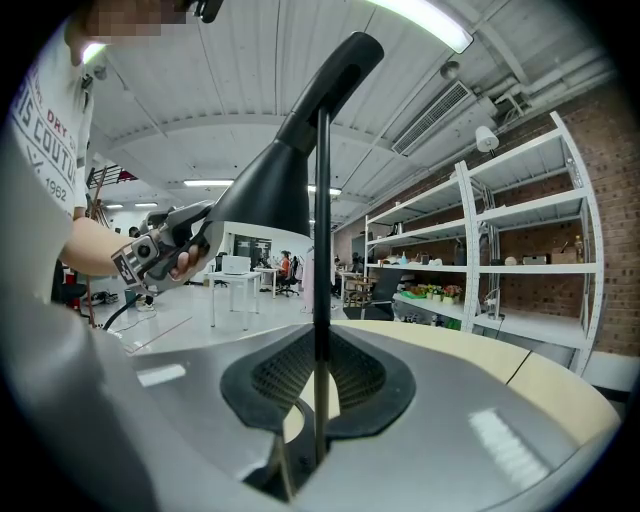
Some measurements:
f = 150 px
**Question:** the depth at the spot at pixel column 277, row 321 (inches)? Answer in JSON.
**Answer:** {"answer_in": 92.9}

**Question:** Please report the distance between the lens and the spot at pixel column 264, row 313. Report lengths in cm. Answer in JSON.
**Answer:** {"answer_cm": 265.3}

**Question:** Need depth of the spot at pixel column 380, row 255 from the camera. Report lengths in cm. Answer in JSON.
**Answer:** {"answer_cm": 324.8}

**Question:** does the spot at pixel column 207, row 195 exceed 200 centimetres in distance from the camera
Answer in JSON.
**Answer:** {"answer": true}

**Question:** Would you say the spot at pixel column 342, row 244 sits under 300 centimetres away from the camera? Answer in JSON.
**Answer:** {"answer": false}

